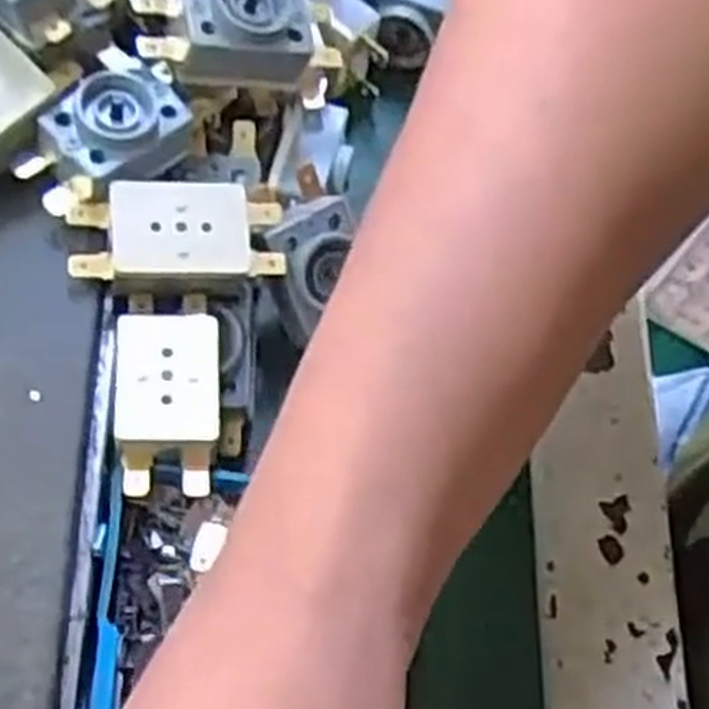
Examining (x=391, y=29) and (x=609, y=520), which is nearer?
(x=609, y=520)

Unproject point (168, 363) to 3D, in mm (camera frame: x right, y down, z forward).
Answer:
(-49, 2, 281)

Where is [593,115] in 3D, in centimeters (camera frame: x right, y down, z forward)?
(4.4, -4.4, 21.2)

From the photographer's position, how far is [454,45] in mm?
229

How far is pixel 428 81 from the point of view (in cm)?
23.3

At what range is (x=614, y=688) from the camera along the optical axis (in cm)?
29.5

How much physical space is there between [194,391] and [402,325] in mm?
104

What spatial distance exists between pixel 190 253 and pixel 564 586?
0.141 m

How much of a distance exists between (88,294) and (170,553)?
0.247ft

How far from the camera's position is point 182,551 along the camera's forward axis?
280 millimetres

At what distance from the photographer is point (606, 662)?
0.298 metres

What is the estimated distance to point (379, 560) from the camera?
170 mm

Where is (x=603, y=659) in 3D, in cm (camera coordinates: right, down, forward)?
(6.9, 8.5, 29.8)

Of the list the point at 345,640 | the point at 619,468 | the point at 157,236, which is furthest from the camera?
the point at 619,468

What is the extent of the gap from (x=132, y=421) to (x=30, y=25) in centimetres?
11.1

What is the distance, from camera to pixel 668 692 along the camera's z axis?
0.296 metres

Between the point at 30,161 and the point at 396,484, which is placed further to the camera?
the point at 30,161

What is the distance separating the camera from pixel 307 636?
163 mm

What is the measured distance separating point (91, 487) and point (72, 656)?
0.045 meters

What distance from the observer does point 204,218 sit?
0.298 metres

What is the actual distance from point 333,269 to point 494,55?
106mm

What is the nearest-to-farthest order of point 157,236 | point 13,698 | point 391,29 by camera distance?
point 13,698 < point 157,236 < point 391,29
